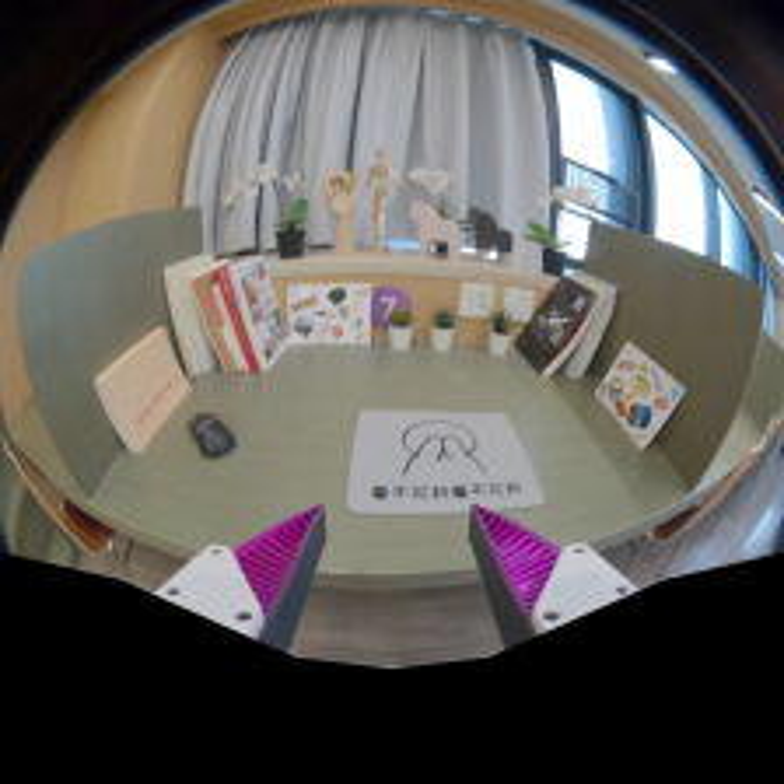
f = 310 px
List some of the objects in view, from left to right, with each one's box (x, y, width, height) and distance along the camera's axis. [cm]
1. beige book: [94, 329, 98, 123]; 41.9 cm
2. beige book: [164, 256, 53, 118]; 57.9 cm
3. black computer mouse: [189, 413, 45, 45]; 39.7 cm
4. beige book: [192, 262, 50, 112]; 50.9 cm
5. white orchid plant: [220, 161, 88, 70]; 68.0 cm
6. small potted plant: [259, 164, 49, 95]; 68.0 cm
7. wooden mannequin figure: [322, 168, 35, 88]; 62.4 cm
8. wooden mannequin figure: [368, 147, 38, 105]; 68.9 cm
9. small potted plant: [388, 308, 25, 42]; 71.1 cm
10. pink horse figurine: [410, 203, 48, 56]; 70.9 cm
11. white orchid plant: [410, 168, 42, 52]; 68.8 cm
12. small potted plant: [430, 308, 25, 42]; 71.6 cm
13. black horse figurine: [469, 206, 45, 46]; 71.8 cm
14. small potted plant: [490, 312, 21, 45]; 71.1 cm
15. black book: [514, 276, 84, 98]; 64.3 cm
16. small potted plant: [525, 220, 45, 56]; 69.1 cm
17. white orchid plant: [539, 186, 59, 24]; 54.1 cm

